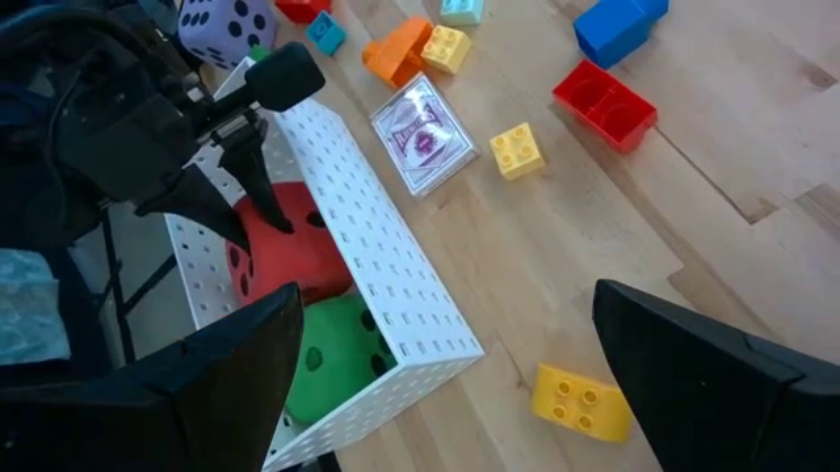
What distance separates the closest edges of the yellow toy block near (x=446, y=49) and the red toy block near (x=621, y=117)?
11.1 cm.

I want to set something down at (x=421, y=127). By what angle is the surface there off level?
0 degrees.

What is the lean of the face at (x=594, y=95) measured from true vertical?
80 degrees.

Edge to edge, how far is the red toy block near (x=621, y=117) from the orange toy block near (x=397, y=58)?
14.0 cm.

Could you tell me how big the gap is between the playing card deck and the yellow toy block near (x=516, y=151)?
1.6 cm.

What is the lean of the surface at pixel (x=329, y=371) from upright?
82 degrees.

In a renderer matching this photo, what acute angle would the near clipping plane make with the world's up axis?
59 degrees.

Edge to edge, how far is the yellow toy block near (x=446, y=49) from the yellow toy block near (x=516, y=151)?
8.7 cm.

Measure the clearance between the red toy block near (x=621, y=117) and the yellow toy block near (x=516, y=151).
2.8 cm.

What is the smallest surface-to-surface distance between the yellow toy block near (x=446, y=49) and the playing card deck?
1.2 cm.

